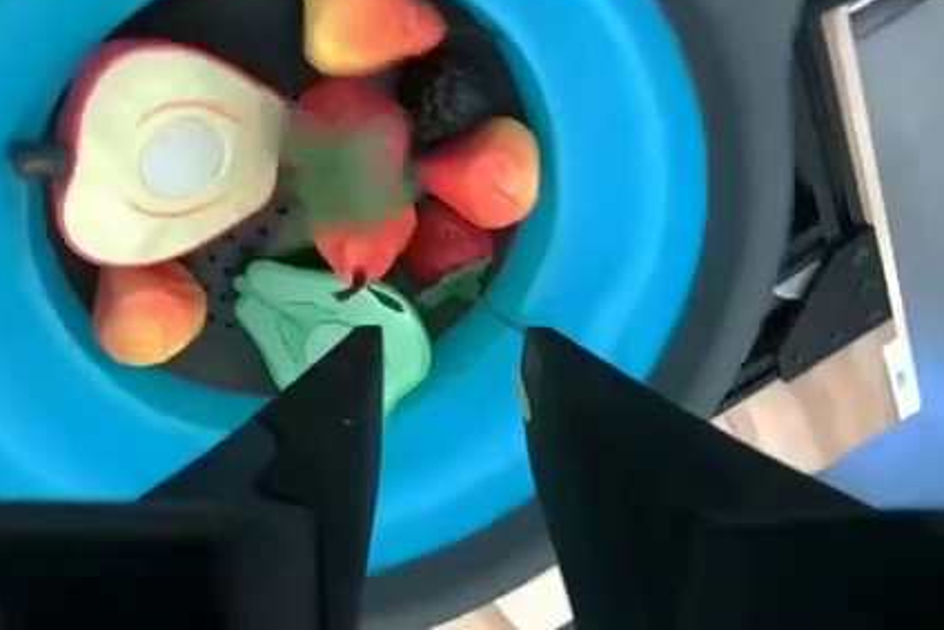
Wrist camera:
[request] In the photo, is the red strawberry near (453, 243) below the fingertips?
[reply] nope
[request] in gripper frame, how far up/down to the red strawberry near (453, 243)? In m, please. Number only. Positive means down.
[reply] 0.024
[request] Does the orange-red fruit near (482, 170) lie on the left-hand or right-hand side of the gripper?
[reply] right
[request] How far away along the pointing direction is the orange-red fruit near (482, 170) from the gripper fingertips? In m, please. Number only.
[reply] 0.099
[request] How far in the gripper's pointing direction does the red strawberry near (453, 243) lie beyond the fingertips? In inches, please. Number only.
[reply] 4.1
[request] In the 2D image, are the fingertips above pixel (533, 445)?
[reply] yep
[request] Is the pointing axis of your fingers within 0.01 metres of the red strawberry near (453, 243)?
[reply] nope
